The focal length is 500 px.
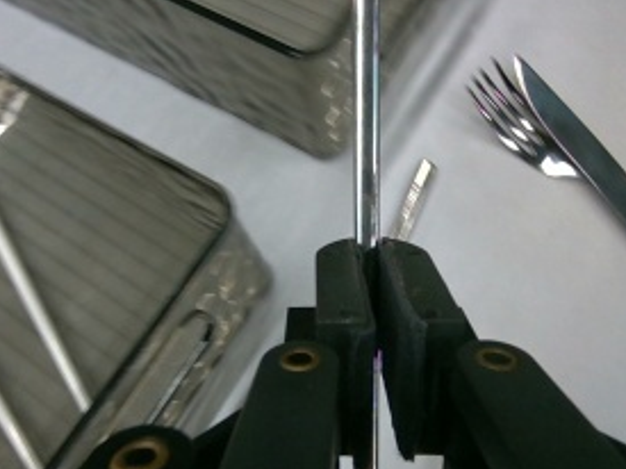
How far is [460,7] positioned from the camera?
9.98 inches

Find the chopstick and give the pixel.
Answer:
(365, 133)

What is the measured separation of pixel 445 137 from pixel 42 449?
222 millimetres

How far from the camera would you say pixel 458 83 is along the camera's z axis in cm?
23.9

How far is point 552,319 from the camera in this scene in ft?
0.648

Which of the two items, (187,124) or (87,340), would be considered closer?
(87,340)

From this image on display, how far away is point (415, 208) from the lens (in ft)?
0.727

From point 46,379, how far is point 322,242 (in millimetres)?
133

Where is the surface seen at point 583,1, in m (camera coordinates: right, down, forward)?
(0.137, -0.118, 0.246)

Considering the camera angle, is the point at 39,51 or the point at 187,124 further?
the point at 39,51

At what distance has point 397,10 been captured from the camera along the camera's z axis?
209mm

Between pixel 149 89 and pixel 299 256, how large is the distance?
12.3 centimetres

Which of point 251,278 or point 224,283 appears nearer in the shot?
point 224,283

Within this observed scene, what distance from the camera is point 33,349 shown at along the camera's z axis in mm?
219

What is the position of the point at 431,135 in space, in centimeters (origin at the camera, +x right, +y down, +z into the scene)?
(5.6, -4.7, 23.2)

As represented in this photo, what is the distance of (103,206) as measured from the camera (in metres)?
0.239

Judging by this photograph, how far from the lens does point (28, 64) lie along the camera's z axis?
10.91 inches

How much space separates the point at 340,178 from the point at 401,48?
2.77 inches
